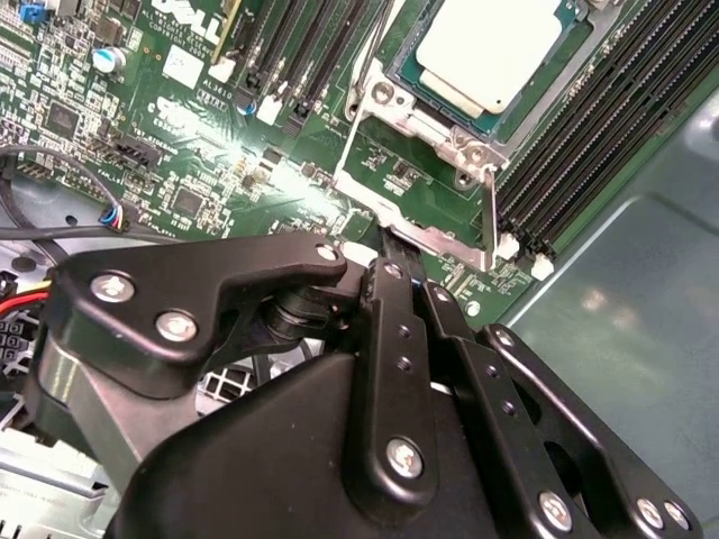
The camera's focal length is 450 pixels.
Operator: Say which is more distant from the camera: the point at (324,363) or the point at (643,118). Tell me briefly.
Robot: The point at (643,118), it's more distant.
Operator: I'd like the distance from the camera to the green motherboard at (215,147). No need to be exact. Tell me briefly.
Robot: 189 mm, roughly.
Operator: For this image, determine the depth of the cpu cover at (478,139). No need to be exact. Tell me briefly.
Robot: I'd say 183 mm.
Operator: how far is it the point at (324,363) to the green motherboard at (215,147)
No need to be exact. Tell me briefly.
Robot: Roughly 136 mm.
